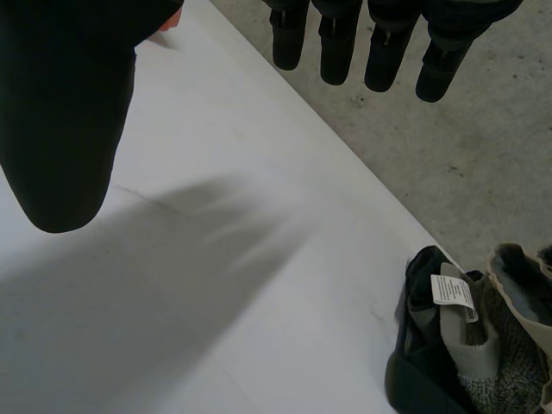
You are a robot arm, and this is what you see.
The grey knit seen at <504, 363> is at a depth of 21.6 cm.
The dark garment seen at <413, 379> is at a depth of 23.4 cm.
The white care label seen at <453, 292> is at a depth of 28.1 cm.
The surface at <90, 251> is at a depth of 16.1 cm.
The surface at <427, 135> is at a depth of 59.4 cm.
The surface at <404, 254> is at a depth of 45.2 cm.
